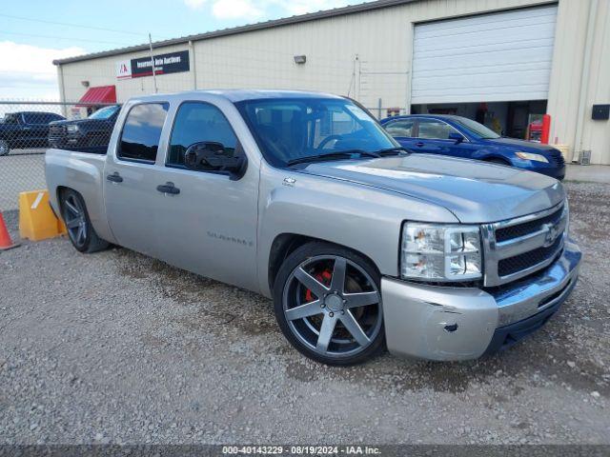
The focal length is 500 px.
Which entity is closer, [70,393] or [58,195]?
[70,393]

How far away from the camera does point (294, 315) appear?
3307mm

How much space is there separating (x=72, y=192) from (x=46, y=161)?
0.70m

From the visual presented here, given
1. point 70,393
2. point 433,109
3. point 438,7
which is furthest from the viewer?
point 433,109

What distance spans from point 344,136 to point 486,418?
2.31 meters

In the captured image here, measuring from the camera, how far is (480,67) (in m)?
16.2

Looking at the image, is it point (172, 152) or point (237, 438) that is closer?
point (237, 438)

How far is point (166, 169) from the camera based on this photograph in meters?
4.12

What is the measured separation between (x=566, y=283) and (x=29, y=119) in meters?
18.9

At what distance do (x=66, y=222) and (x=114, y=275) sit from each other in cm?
136

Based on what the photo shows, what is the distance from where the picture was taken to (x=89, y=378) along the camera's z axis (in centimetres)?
320

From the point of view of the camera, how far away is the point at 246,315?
4078 mm

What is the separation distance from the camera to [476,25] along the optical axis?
52.1 feet

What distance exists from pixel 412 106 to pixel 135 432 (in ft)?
57.6

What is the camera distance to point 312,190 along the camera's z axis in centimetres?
311

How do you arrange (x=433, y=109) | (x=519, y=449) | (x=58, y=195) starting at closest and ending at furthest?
(x=519, y=449) → (x=58, y=195) → (x=433, y=109)

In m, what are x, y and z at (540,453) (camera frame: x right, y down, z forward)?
(1.16, 1.11, 2.44)

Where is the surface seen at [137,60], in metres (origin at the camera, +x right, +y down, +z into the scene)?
(-9.51, -9.56, 28.31)

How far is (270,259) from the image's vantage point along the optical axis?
11.2ft

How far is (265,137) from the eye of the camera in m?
3.58

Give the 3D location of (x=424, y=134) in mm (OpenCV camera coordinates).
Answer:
(2425, -1903, 10094)

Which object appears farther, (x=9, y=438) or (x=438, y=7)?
(x=438, y=7)

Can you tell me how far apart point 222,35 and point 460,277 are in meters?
22.8
